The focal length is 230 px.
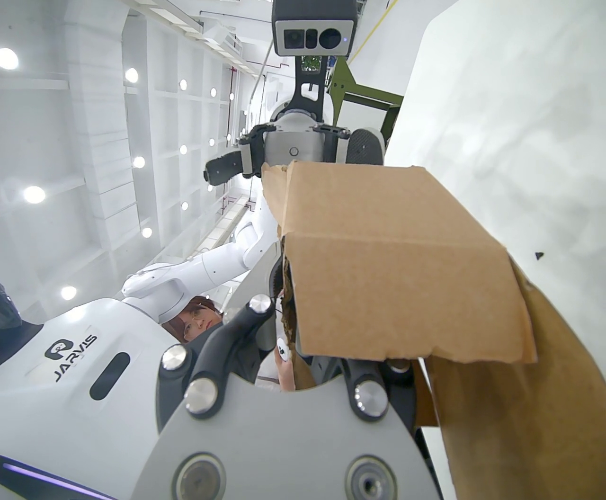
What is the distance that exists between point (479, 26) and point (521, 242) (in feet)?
1.082

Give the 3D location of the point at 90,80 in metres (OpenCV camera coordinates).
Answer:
(-3.245, -2.444, 3.176)

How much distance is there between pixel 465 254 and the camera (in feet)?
0.227

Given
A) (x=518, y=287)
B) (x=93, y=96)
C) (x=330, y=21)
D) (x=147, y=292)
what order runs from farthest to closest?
(x=93, y=96), (x=147, y=292), (x=330, y=21), (x=518, y=287)

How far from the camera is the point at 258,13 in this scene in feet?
12.732

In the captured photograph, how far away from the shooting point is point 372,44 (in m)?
2.826

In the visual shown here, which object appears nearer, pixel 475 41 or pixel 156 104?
pixel 475 41

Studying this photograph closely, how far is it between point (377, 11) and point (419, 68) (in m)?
3.573

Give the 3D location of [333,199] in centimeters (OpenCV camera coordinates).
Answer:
(1.4, -1.7, 9.6)

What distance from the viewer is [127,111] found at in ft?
13.096

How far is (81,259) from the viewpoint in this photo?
365.3 cm

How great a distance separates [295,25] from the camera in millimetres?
165

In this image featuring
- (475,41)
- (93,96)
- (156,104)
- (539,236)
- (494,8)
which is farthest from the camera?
(156,104)

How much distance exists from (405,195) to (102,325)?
453 millimetres

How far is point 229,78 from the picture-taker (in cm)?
621.5

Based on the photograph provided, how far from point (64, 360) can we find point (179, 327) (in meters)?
0.499

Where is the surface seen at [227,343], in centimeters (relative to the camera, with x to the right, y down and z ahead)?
(-2.3, 3.3, 7.0)

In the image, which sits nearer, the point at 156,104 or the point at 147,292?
the point at 147,292

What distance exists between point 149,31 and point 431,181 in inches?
224.44

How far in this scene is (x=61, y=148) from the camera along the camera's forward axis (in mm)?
3193

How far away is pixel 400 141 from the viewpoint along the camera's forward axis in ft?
1.675

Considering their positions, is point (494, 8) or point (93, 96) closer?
point (494, 8)

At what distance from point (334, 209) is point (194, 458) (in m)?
0.083
